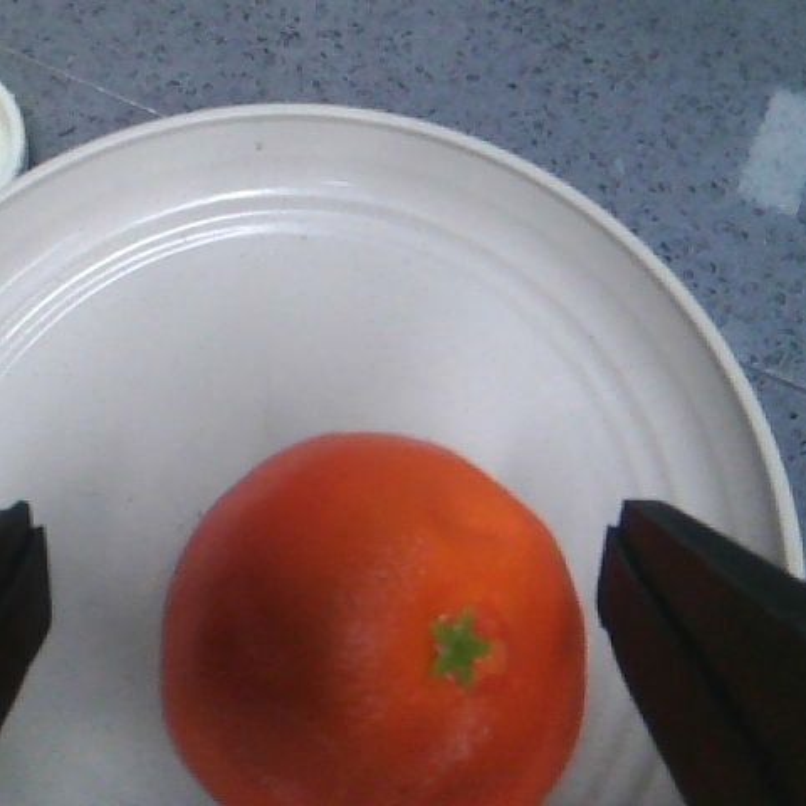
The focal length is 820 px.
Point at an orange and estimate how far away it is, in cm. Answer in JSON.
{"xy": [375, 647], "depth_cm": 11.1}
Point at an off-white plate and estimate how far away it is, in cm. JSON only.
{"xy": [210, 289], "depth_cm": 20.0}
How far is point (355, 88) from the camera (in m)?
0.233
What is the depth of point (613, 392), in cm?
18.6
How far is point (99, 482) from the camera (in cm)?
18.5
